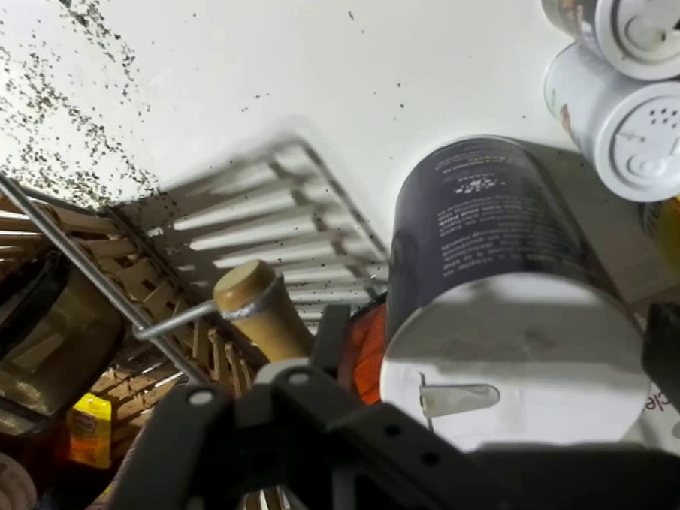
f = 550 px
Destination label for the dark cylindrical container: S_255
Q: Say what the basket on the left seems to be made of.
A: It seems to be made of woven wicker or thin wooden strips with a metal wire frame.
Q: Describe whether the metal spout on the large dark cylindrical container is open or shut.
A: The metal spout appears to be shut, lying flat against the white end.
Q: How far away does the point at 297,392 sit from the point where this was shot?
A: 0.111 m
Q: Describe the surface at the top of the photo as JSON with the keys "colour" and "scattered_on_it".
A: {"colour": "white", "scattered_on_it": "small dark green flakes"}
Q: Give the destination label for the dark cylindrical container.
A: S_255
